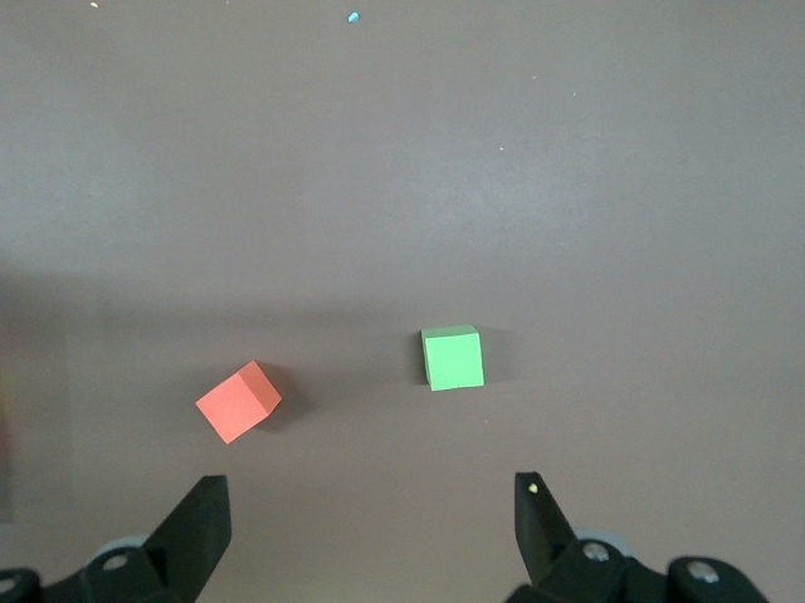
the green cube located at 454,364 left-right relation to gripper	right
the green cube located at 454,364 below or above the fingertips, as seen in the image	above
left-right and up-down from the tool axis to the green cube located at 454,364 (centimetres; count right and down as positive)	7, 5
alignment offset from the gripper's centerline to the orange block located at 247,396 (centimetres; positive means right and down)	-16, 9
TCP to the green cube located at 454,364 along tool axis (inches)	14
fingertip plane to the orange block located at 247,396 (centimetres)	37
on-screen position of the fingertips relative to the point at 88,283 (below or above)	below
